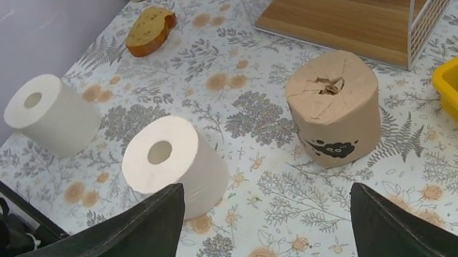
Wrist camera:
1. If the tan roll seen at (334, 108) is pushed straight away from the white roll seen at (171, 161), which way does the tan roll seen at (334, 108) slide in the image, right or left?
right
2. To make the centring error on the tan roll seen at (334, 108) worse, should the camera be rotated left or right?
left
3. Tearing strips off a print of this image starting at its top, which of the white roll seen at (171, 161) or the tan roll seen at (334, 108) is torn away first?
the tan roll
